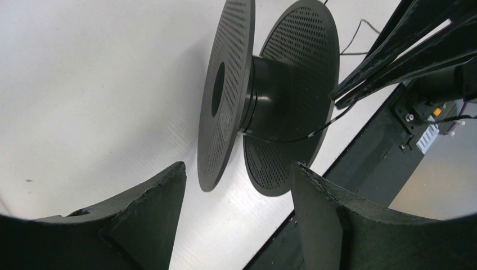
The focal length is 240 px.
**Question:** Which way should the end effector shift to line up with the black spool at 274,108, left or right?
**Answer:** Right

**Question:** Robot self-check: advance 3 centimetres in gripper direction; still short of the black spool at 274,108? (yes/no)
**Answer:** Yes

